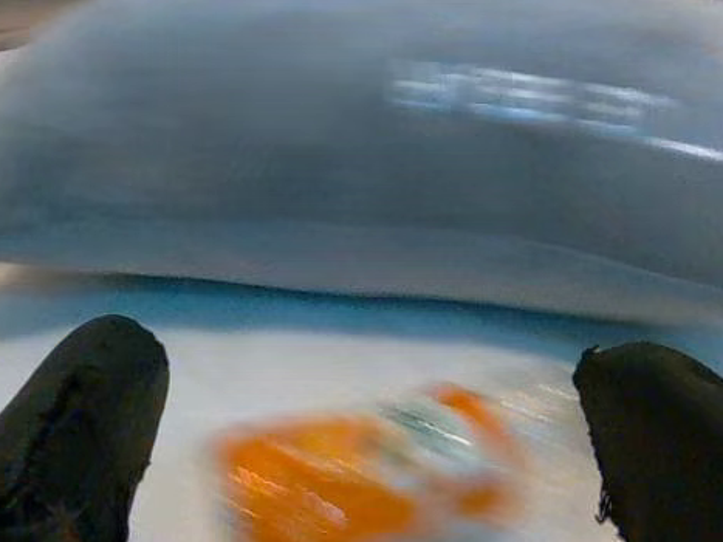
- How far does the camera sit from the crinkled orange plastic wrapper at (x=358, y=487)? In metres, please.
- About 0.205 meters
- Determine the distance from pixel (x=635, y=81) to the crinkled orange plastic wrapper at (x=358, y=487). In metres, please.
- About 0.195 meters
- Less than 0.13 meters between the lens and pixel (x=635, y=81)?
- Nope
